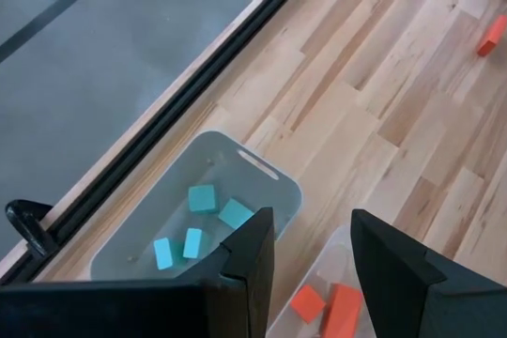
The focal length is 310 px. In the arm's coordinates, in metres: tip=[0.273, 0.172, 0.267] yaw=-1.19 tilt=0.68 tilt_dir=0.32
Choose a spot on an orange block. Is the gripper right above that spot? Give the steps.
Orange block: pixel (307, 303)
Spot straight below the gripper: (292, 261)
Offset right in the picture ≈ 0.016 m
Offset up in the picture ≈ -0.047 m
Picture right, in the arm's axes = (cos(yaw), sin(yaw)) = (cos(-1.19), sin(-1.19)) = (0.372, -0.928)
Picture up, in the arm's axes = (-sin(yaw), cos(yaw)) = (0.928, 0.372)
Move = offset right × picture right + offset up × picture up = 0.016 × (0.372, -0.928) + (-0.047) × (0.928, 0.372) = (-0.038, -0.032) m
Target = tip + move = (0.273, 0.172) + (-0.038, -0.032) = (0.235, 0.140) m
Length of the move = √((-0.038)² + (-0.032)²) = 0.050 m
Lined up (within 0.02 m)? 0.050 ≥ 0.02, so no
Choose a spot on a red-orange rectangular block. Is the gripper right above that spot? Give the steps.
Red-orange rectangular block: pixel (345, 303)
Spot straight below the gripper: (292, 261)
Offset right in the picture ≈ 0.057 m
Offset up in the picture ≈ -0.046 m
Picture right, in the arm's axes = (cos(yaw), sin(yaw)) = (cos(-1.19), sin(-1.19)) = (0.372, -0.928)
Picture up, in the arm's axes = (-sin(yaw), cos(yaw)) = (0.928, 0.372)
Move = offset right × picture right + offset up × picture up = 0.057 × (0.372, -0.928) + (-0.046) × (0.928, 0.372) = (-0.021, -0.070) m
Target = tip + move = (0.273, 0.172) + (-0.021, -0.070) = (0.252, 0.102) m
Length of the move = √((-0.021)² + (-0.070)²) = 0.073 m
Lined up (within 0.02 m)? 0.073 ≥ 0.02, so no
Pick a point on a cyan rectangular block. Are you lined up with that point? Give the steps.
Cyan rectangular block: pixel (196, 236)
Spot straight below the gripper: (292, 261)
Offset right in the picture ≈ -0.102 m
Offset up in the picture ≈ 0.022 m
Picture right, in the arm's axes = (cos(yaw), sin(yaw)) = (cos(-1.19), sin(-1.19)) = (0.372, -0.928)
Picture up, in the arm's axes = (-sin(yaw), cos(yaw)) = (0.928, 0.372)
Move = offset right × picture right + offset up × picture up = -0.102 × (0.372, -0.928) + 0.022 × (0.928, 0.372) = (-0.018, 0.103) m
Target = tip + move = (0.273, 0.172) + (-0.018, 0.103) = (0.255, 0.275) m
Length of the move = √((-0.018)² + 0.103²) = 0.105 m
Lined up (within 0.02 m)? 0.105 ≥ 0.02, so no
